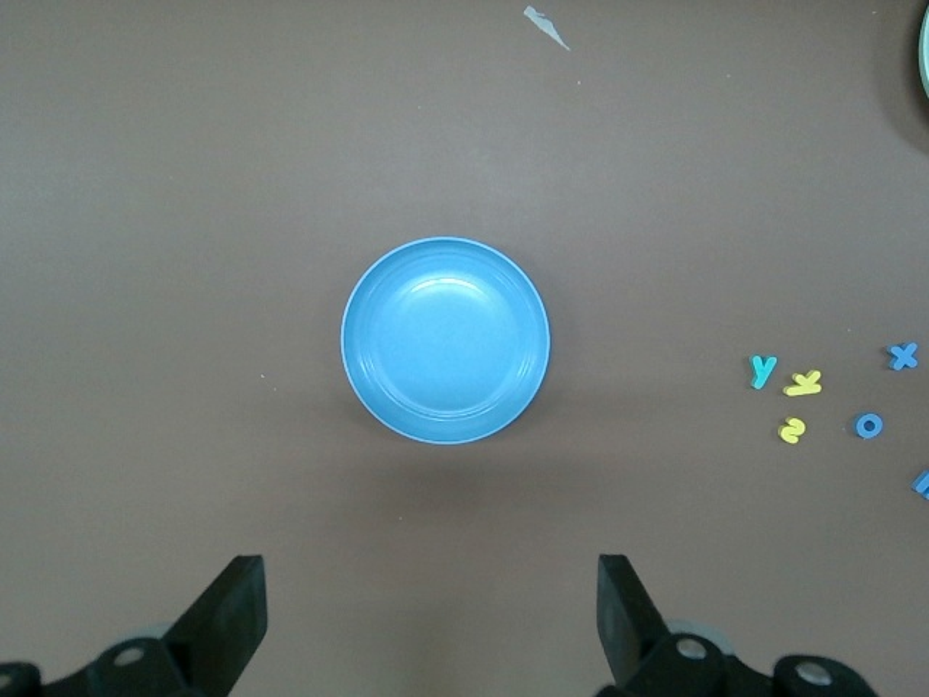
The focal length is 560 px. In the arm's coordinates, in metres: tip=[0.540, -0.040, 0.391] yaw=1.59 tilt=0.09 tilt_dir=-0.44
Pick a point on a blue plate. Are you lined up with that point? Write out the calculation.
Blue plate: pixel (443, 323)
Spot straight below the gripper: (474, 351)
Error right in the picture ~ -0.029 m
Error up in the picture ~ 0.029 m
Picture right, in the arm's axes = (cos(yaw), sin(yaw)) = (cos(1.59), sin(1.59)) = (-0.019, 1.000)
Picture up, in the arm's axes = (-sin(yaw), cos(yaw)) = (-1.000, -0.019)
Move = error right * picture right + error up * picture up = -0.029 * (-0.019, 1.000) + 0.029 * (-1.000, -0.019) = (-0.028, -0.030) m
New position = tip + move = (0.540, -0.040) + (-0.028, -0.030) = (0.512, -0.070) m
Distance to move = sqrt((-0.028)**2 + (-0.030)**2) = 0.041 m
Lined up (within 0.02 m)? 0.041 >= 0.02, so no
